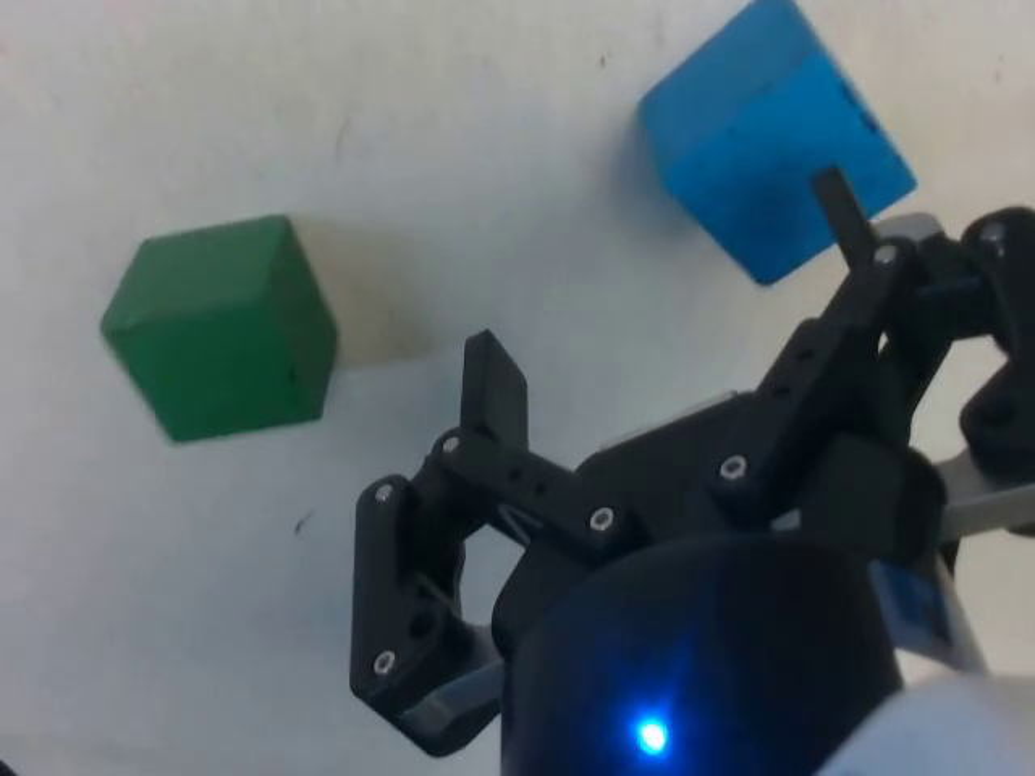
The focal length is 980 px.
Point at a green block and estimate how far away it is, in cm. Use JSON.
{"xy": [223, 328], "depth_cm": 28.4}
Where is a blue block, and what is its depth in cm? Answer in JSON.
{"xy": [775, 136], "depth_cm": 24.4}
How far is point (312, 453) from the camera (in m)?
0.384
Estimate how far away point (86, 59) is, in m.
0.284
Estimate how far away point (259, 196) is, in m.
0.311
